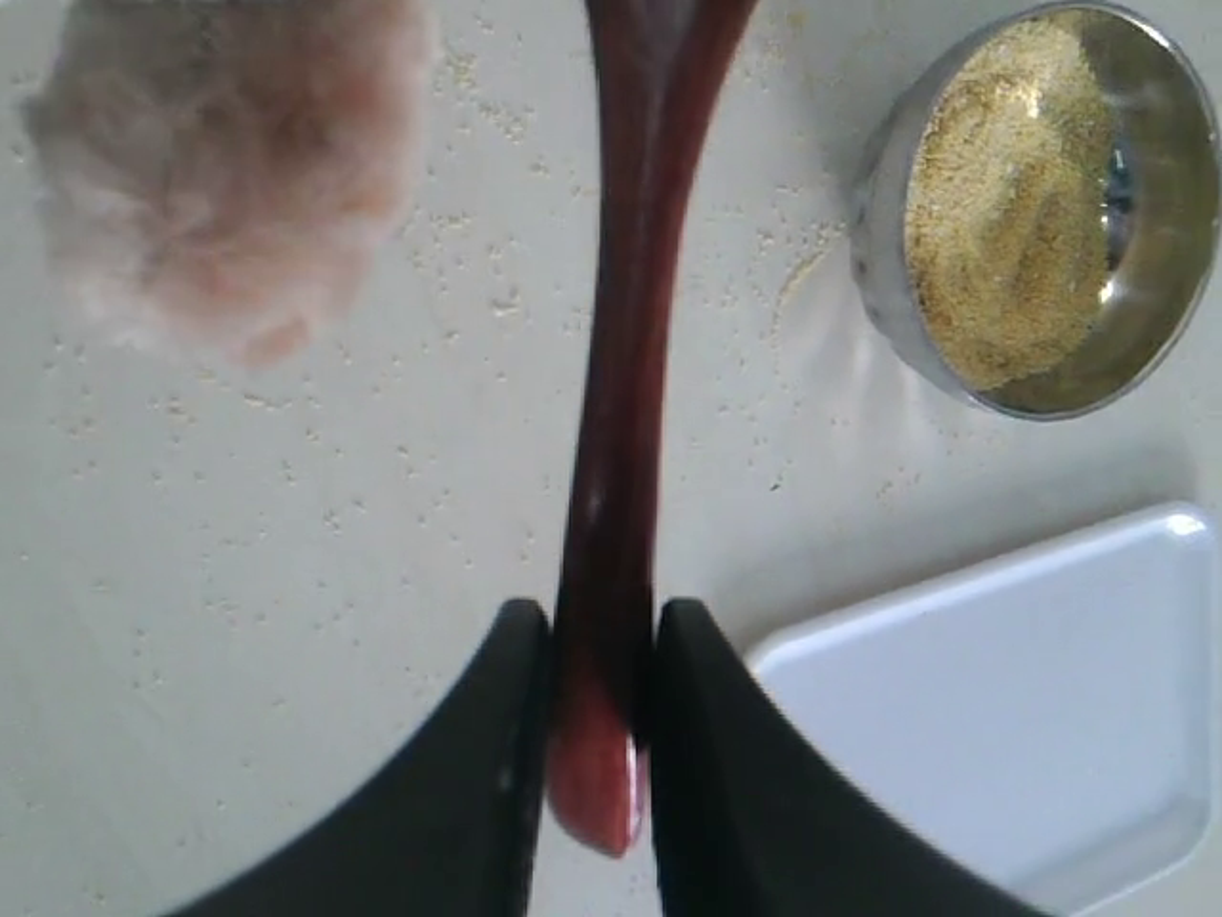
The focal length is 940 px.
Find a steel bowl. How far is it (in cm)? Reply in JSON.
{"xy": [1159, 201], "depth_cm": 34.6}
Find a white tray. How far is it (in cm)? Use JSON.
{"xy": [1016, 702], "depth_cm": 43.6}
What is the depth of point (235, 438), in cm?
30.5
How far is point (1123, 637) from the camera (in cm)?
45.2
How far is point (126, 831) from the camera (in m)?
0.313
